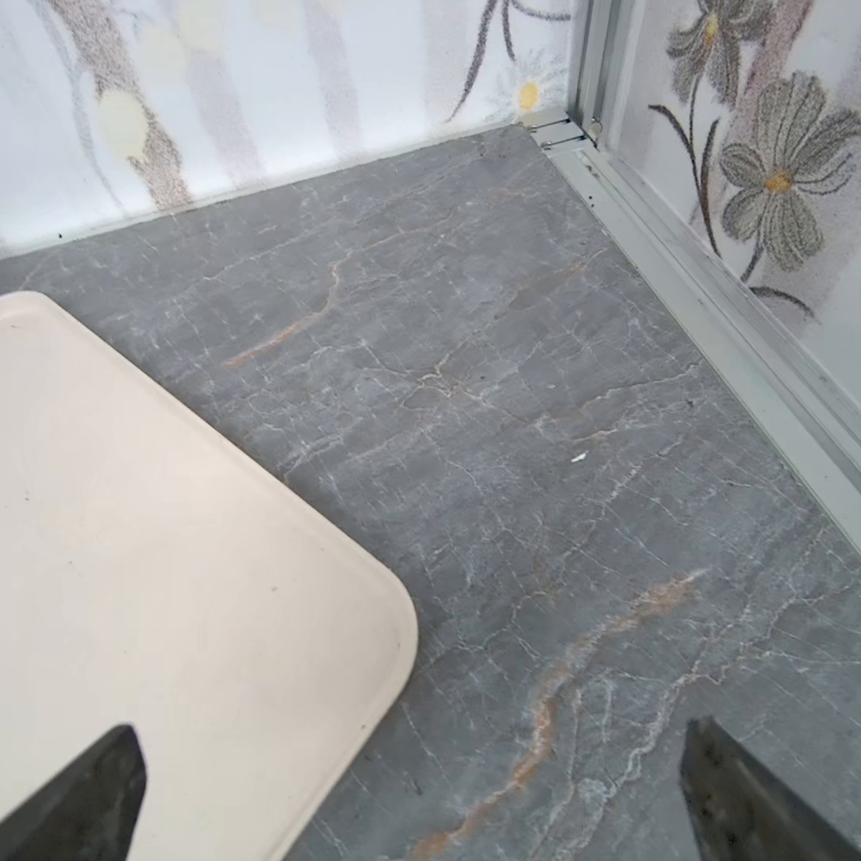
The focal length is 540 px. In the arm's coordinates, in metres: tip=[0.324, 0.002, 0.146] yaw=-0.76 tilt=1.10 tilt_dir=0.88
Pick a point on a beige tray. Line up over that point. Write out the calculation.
Beige tray: pixel (4, 563)
Where the gripper would land: (452, 823)
Error right in the picture ≈ -0.231 m
Error up in the picture ≈ 0.108 m
Picture right, in the arm's axes = (cos(yaw), sin(yaw)) = (cos(-0.76), sin(-0.76)) = (0.725, -0.689)
Picture up, in the arm's axes = (-sin(yaw), cos(yaw)) = (0.689, 0.725)
Move = error right × picture right + error up × picture up = -0.231 × (0.725, -0.689) + 0.108 × (0.689, 0.725) = (-0.093, 0.237) m
Target = tip + move = (0.324, 0.002) + (-0.093, 0.237) = (0.231, 0.239) m
Length of the move = √((-0.093)² + 0.237²) = 0.255 m
Lined up before moving (within 0.02 m)? 0.255 ≥ 0.02, so no
